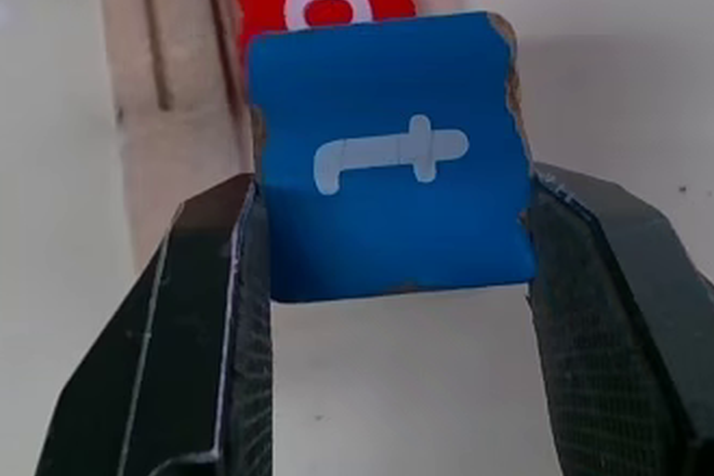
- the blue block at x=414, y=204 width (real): 3 centimeters
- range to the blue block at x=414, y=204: 10 centimeters
